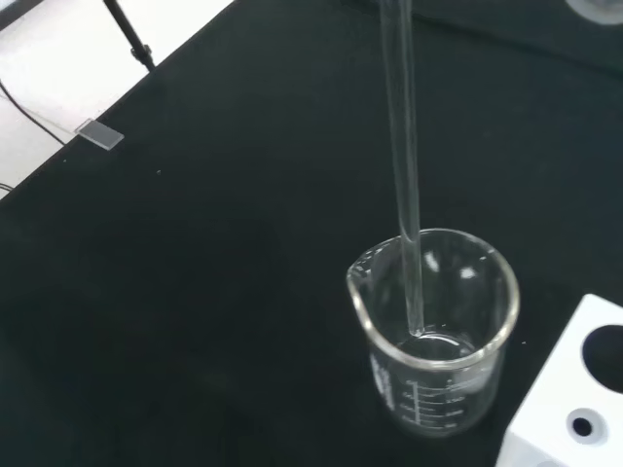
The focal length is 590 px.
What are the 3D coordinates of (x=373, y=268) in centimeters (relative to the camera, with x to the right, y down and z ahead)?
(2.7, 1.6, 27.5)

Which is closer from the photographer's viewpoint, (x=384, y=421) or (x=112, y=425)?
(x=384, y=421)

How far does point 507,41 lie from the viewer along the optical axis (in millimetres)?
487

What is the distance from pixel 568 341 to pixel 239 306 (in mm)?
205

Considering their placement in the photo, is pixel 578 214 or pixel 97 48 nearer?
pixel 578 214

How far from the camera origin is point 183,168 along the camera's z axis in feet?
1.528

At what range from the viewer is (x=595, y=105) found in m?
0.429

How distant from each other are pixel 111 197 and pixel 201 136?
0.085 m

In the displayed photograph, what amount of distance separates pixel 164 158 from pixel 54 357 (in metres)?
0.175

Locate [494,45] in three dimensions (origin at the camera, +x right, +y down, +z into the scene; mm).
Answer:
(146, -154, 487)

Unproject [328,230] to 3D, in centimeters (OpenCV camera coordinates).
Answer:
(1.0, -0.3, 40.4)

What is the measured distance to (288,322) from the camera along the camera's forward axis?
1.205ft

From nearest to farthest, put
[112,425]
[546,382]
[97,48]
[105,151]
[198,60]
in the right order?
[546,382], [112,425], [105,151], [198,60], [97,48]

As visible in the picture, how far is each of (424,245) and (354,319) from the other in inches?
3.95

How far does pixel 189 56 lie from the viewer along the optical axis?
1.812 feet

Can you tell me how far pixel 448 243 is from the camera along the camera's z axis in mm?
270

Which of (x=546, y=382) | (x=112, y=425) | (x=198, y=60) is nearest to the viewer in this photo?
(x=546, y=382)

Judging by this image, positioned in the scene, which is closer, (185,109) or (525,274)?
(525,274)

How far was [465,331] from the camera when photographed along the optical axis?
30.4 cm

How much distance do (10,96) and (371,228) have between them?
1.720 metres

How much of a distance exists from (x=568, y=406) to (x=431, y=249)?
0.087m

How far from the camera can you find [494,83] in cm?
46.1

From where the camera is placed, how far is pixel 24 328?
40.0cm
